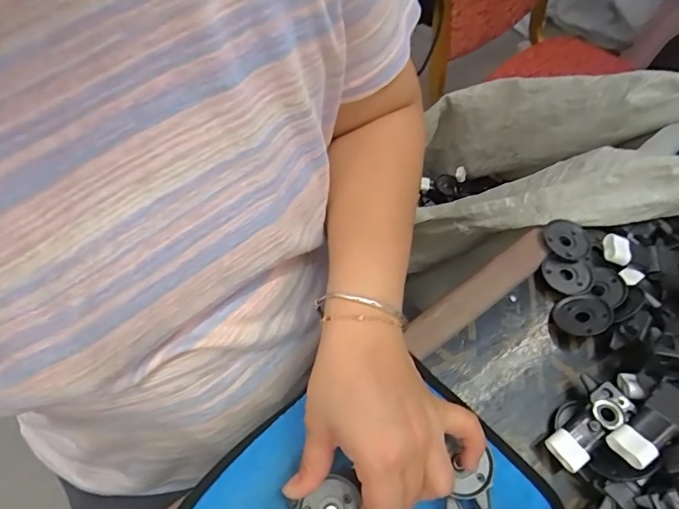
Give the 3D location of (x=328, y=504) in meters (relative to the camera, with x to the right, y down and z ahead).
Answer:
(-0.007, 0.161, 0.287)

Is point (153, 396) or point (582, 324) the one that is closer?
point (153, 396)

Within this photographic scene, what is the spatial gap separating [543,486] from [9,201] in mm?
362

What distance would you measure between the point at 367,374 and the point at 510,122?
1.922ft

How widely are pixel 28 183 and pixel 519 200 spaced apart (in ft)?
1.343

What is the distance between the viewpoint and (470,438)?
0.276 meters

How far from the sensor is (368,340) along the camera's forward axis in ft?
0.894

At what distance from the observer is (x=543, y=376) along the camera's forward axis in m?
0.359

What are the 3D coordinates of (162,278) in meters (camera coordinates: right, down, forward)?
(-0.096, 0.013, 0.242)

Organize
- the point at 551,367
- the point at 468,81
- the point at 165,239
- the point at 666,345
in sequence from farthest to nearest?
the point at 468,81, the point at 551,367, the point at 666,345, the point at 165,239

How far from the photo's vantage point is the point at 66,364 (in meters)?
0.234

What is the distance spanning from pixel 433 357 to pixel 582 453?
11.9 cm

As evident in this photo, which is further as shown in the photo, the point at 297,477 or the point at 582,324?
the point at 582,324

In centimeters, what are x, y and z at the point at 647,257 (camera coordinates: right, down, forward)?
(27.1, 0.2, 39.3)

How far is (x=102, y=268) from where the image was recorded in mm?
221

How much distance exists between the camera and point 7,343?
0.212 metres

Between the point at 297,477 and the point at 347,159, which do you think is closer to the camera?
the point at 297,477

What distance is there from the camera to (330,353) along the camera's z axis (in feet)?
0.900

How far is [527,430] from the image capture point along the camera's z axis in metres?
0.337

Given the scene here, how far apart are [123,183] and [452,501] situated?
0.280 metres

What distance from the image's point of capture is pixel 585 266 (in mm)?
394

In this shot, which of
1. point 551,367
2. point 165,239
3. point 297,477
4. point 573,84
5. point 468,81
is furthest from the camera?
point 468,81

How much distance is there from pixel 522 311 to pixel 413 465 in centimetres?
18.4
